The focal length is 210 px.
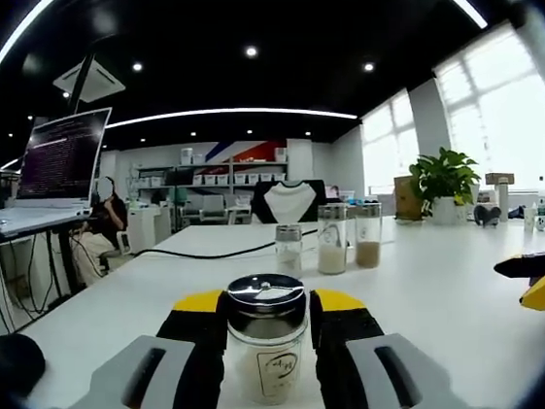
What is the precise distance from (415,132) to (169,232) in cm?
482.1

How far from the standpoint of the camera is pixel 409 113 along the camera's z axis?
8.271 feet

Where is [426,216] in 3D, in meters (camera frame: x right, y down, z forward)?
(0.851, 0.067, 0.889)

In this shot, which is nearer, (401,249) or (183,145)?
(401,249)

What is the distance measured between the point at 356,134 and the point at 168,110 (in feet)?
14.12

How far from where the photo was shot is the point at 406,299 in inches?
8.26

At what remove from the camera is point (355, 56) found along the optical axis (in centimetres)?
228.5

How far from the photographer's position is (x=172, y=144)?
4.99 meters

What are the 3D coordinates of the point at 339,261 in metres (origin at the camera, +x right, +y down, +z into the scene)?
(0.118, 0.101, 0.337)

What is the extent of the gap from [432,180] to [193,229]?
116.5cm

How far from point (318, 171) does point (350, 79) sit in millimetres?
2791

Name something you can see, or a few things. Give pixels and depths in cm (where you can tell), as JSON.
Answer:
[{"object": "potted plant", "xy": [444, 179], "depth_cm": 68.6}, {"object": "black cable", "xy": [195, 256]}, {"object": "upright seasoning bottle", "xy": [266, 346], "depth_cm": 8.8}, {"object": "white table", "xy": [439, 283]}, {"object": "white tabletop", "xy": [420, 291], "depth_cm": 22.0}]

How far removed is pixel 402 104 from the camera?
264.0 centimetres

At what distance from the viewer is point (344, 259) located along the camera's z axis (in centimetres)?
34.3

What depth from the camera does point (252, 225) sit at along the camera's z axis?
1051 millimetres

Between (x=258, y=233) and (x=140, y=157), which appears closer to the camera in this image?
(x=258, y=233)

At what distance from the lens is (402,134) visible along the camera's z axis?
2.81 meters

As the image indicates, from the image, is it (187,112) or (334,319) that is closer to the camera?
(334,319)
